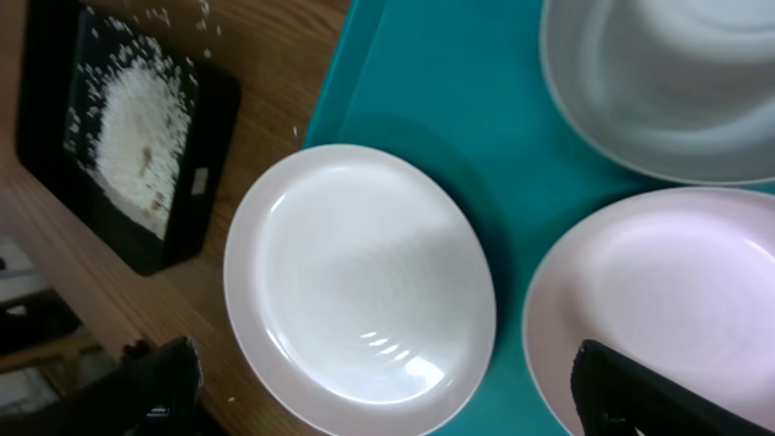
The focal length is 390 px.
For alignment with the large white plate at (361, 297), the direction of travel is left.
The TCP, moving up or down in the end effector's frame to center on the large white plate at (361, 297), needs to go 9 centimeters down.
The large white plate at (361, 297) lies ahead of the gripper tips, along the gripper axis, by 14 centimeters.
